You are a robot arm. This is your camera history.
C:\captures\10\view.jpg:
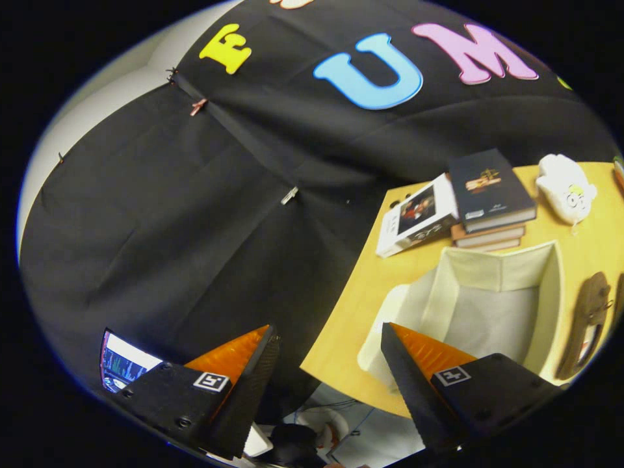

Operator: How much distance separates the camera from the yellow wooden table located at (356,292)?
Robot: ~627 millimetres.
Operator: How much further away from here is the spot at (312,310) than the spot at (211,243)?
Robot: ~224 millimetres.
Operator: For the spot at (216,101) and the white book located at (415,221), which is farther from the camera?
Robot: The spot at (216,101).
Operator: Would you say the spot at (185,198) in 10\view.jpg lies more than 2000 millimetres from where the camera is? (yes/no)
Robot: No.
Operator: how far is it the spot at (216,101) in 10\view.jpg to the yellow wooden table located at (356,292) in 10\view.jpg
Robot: ~1091 millimetres.
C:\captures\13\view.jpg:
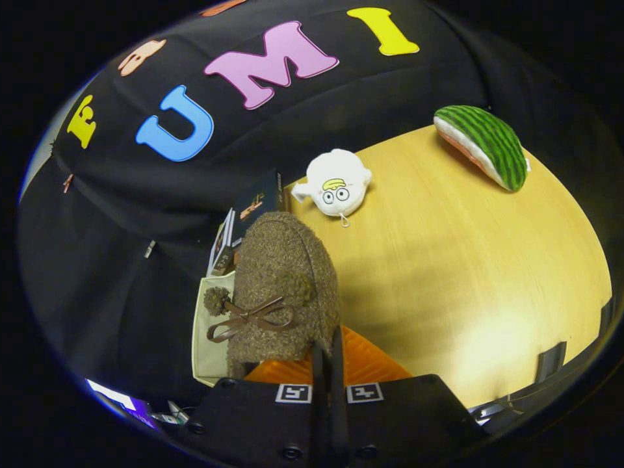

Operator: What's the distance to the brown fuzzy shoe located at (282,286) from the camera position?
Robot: ~126 millimetres.
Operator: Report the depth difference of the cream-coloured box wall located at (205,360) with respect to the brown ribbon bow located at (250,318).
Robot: ~207 millimetres.
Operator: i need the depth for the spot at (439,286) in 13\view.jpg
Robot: ~305 millimetres.
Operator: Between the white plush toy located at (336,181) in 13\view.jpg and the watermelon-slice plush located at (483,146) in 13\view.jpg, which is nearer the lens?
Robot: The watermelon-slice plush.
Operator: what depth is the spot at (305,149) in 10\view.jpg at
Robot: ~840 millimetres.
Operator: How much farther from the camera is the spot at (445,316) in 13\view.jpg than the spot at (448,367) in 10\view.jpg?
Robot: 203 millimetres.
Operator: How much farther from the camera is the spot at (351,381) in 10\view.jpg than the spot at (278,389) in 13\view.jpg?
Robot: 334 millimetres.
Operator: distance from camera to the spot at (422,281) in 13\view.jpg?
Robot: ~329 millimetres.
